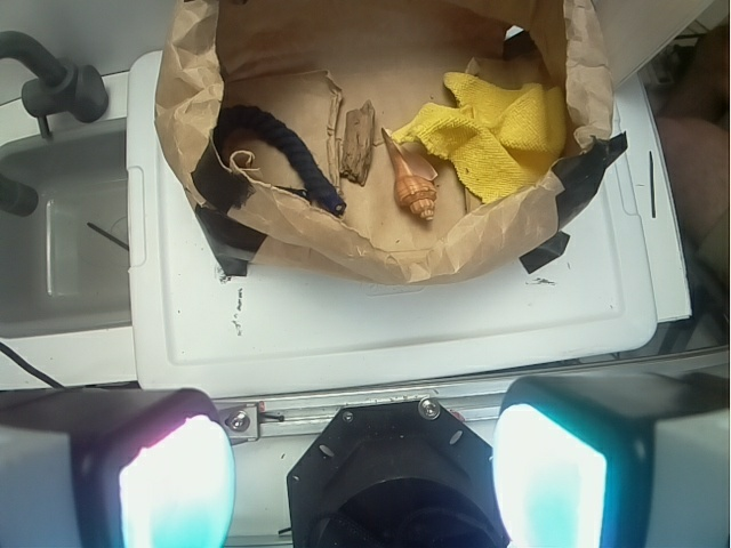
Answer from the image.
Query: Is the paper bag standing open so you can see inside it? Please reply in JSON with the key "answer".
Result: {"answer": "yes"}
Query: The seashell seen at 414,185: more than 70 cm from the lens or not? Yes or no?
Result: No
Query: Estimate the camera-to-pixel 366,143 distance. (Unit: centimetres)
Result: Maybe 29.8 cm.
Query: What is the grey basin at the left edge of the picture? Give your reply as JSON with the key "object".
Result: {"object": "sink"}
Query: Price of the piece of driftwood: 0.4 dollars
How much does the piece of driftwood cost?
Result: The piece of driftwood costs 0.4 dollars.
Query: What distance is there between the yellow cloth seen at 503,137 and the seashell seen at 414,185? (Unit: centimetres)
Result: Around 7.2 cm, point to point.
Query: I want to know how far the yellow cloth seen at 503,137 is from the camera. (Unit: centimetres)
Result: About 26.6 cm from the camera.
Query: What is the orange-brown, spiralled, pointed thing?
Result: a seashell
